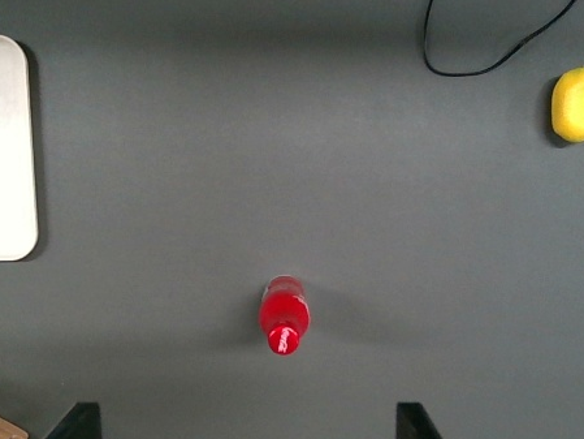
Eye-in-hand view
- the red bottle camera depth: 470 millimetres.
